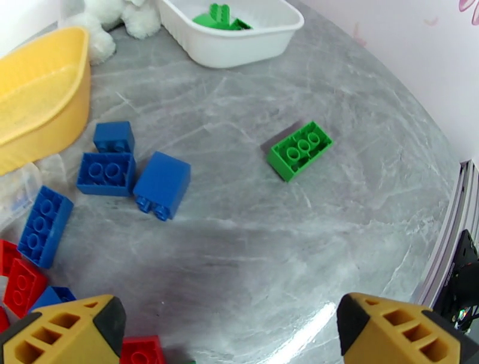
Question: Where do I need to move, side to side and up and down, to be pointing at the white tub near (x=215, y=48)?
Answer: left by 0.8 inches, then up by 4.2 inches

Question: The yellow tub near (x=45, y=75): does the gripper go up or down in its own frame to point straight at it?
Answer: up

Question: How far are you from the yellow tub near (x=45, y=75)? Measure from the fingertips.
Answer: 13.9 inches

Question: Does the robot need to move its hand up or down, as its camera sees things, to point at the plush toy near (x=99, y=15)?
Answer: up

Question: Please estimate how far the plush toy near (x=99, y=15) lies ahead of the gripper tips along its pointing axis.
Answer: 9.0 inches

